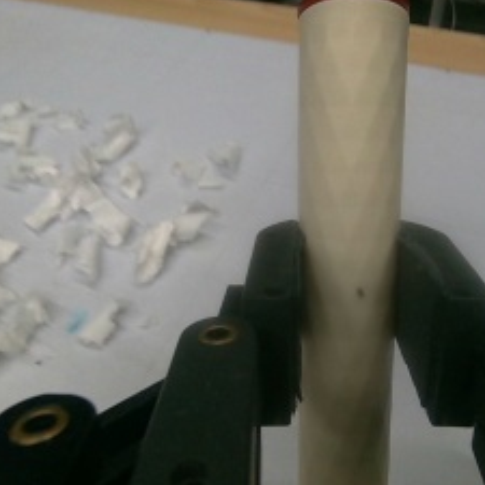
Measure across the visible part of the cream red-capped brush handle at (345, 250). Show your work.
Physical size ≈ 1.8 cm
Edge pixels: (307, 250), (396, 252)
Size in the image = √((396 − 307)² + (252 − 250)²) = 89 px
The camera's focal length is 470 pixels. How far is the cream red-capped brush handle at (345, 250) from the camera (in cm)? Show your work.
Depth = focal length × physical size / size in the image = 470 × 1.8 / 89 = 9.5 cm
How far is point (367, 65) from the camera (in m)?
0.088
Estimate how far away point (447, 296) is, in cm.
7.5
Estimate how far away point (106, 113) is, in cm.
32.5
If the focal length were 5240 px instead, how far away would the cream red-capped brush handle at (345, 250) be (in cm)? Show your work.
Depth = focal length × physical size / size in the image = 5240 × 1.8 / 89 = 106.0 cm
